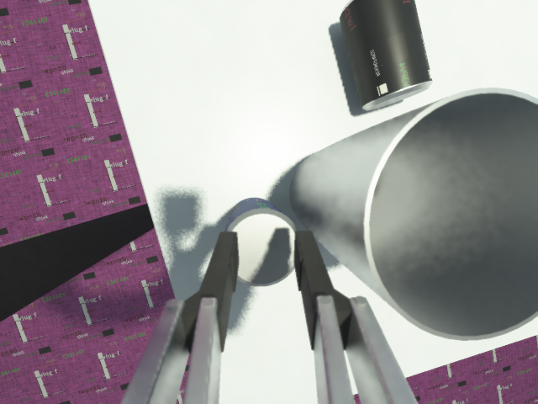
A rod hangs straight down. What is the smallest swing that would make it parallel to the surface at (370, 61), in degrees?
32
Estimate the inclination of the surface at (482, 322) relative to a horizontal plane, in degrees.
90
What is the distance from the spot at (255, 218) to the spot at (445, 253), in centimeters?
16
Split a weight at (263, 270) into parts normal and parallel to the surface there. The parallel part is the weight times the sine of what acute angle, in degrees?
0
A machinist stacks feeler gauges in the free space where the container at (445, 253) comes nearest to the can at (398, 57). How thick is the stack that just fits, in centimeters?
4
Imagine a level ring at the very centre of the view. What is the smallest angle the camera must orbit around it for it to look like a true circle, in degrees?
9
